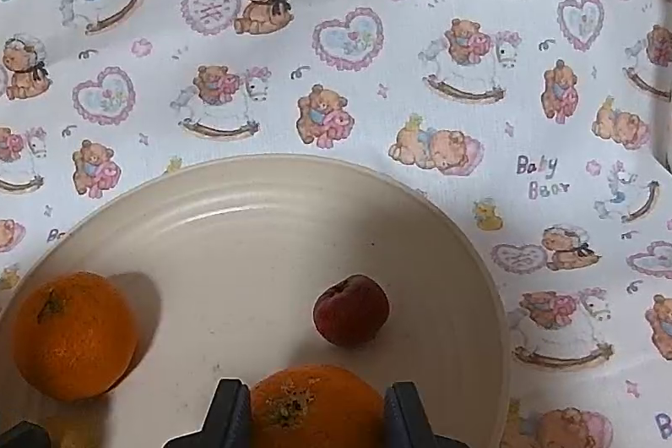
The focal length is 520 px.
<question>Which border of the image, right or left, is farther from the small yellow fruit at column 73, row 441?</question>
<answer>Right</answer>
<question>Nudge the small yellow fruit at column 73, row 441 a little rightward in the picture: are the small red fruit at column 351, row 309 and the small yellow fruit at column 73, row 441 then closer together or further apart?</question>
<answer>Closer together</answer>
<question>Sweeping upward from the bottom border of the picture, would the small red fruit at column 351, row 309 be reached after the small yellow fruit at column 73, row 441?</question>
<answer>Yes</answer>
